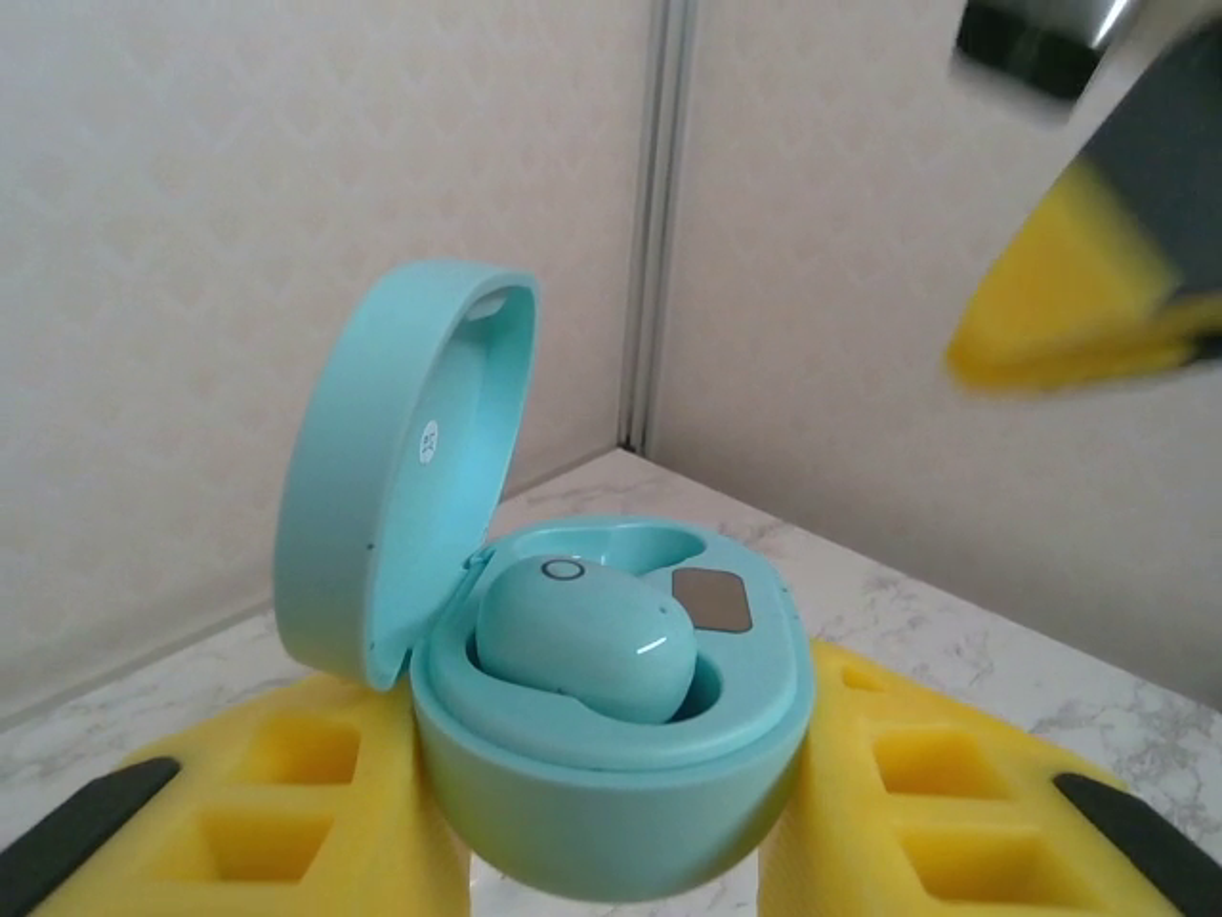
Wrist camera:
To slip past the lid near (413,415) without contact, should the gripper travel along the left or right part of the frame?
right
Which way should the camera pan to bring the lid to the centre of the view, left or right?
left
